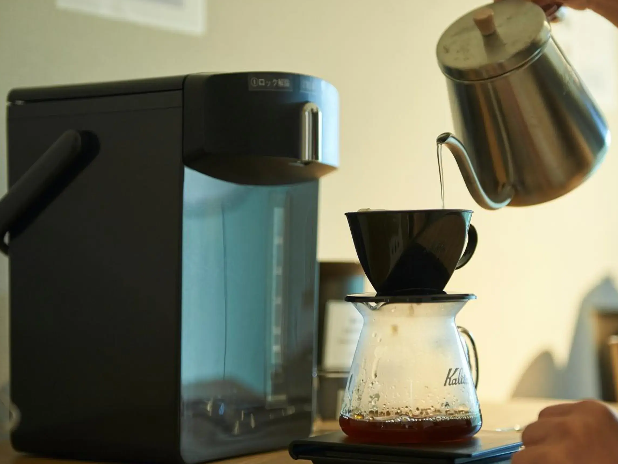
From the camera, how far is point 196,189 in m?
0.79

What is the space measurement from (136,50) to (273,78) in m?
0.38

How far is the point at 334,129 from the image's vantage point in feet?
2.85

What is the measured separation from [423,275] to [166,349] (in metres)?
0.23

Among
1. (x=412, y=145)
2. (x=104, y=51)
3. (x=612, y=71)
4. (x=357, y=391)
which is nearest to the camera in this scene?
(x=357, y=391)

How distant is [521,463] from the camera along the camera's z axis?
1.98 feet

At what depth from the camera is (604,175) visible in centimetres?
198

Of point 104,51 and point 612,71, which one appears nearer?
point 104,51

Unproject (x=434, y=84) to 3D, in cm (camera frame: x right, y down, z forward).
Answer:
(22, -26, 155)

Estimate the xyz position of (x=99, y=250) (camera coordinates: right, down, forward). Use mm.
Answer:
(-190, 17, 812)

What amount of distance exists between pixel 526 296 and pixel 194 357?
1.08 m

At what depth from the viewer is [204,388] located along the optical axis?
80cm

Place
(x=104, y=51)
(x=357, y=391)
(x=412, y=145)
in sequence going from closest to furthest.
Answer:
(x=357, y=391), (x=104, y=51), (x=412, y=145)

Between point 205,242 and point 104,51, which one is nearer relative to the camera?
point 205,242

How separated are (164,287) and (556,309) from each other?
123 cm

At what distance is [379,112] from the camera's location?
1443 millimetres

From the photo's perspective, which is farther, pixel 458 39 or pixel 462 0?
pixel 462 0

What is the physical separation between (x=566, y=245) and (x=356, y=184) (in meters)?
0.67

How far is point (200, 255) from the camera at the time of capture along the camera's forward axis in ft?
2.61

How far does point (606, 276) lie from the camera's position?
1.99 metres

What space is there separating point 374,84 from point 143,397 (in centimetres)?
80

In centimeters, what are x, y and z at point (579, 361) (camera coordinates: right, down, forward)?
(58, 28, 190)

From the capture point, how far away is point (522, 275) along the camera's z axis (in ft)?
5.65
